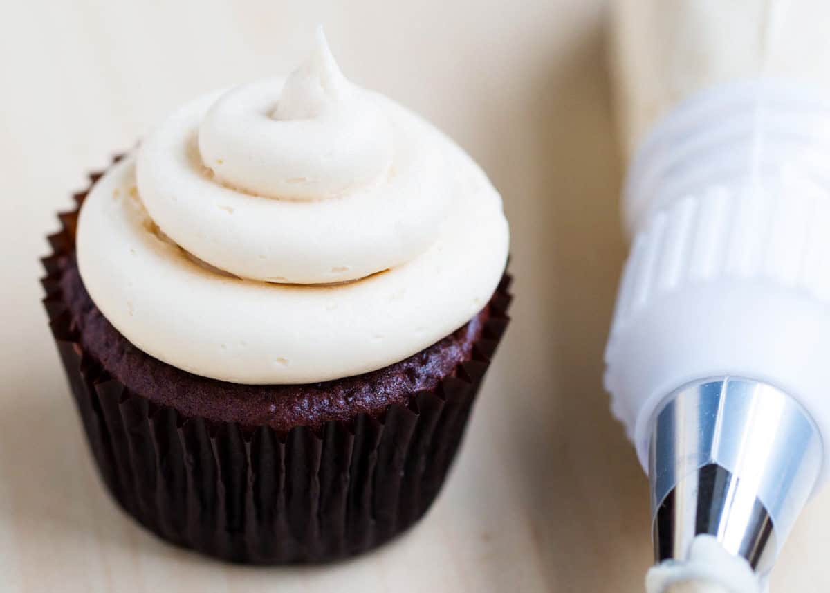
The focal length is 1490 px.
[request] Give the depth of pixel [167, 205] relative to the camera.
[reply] Estimated at 22 centimeters.
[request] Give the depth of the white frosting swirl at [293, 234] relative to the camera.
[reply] Estimated at 21 centimeters.
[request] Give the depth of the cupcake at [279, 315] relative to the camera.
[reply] Estimated at 21 centimeters.
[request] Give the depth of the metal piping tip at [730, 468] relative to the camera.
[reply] Estimated at 20 centimeters.
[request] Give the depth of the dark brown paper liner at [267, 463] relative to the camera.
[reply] Estimated at 22 centimeters.
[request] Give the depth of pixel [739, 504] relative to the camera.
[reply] Estimated at 20 centimeters.
